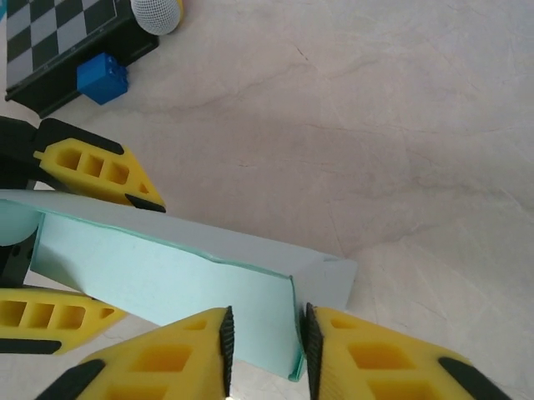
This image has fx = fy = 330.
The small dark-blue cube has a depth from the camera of 33.4 centimetres.
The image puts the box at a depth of 13.2 centimetres.
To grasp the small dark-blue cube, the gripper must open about 5.4 centimetres.
